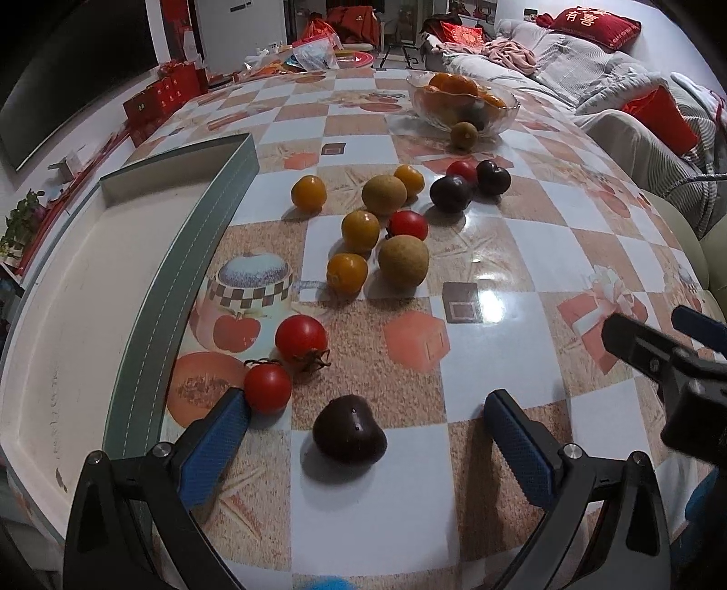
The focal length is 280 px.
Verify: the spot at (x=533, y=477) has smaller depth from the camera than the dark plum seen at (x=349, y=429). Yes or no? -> yes
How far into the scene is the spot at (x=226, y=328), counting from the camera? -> 12.9 centimetres
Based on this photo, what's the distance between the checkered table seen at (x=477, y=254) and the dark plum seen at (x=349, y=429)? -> 12.1 centimetres
